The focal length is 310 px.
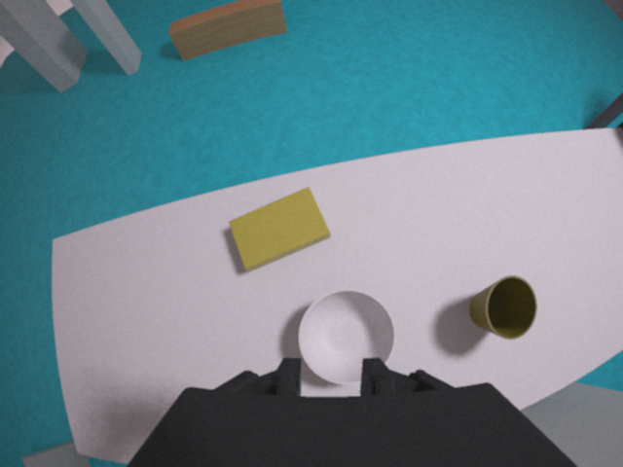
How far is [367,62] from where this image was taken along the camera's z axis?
1.679 metres

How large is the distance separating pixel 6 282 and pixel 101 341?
2.263 m

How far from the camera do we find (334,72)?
1.675 m

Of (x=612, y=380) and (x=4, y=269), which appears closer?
(x=612, y=380)

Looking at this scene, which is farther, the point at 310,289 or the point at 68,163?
the point at 68,163

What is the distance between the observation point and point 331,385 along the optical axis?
430 mm

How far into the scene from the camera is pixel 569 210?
18.13 inches

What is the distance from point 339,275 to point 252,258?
0.446ft

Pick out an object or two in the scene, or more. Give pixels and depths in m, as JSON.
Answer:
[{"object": "cup", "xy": [505, 307], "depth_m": 0.419}, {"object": "bowl", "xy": [346, 335], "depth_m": 0.445}, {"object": "box", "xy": [278, 230], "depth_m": 0.469}]

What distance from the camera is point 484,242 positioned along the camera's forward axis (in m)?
0.464

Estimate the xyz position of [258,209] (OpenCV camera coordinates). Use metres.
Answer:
(-0.084, -0.038, 0.481)

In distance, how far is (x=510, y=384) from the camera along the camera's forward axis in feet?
1.304

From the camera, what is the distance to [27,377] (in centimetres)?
134.1

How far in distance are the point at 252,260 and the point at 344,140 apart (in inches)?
48.43

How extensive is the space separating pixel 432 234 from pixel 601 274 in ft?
1.300

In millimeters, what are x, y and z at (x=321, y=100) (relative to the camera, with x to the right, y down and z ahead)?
(58, -748, 1624)

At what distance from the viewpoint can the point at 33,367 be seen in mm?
1359

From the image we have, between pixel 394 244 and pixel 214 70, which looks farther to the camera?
pixel 214 70
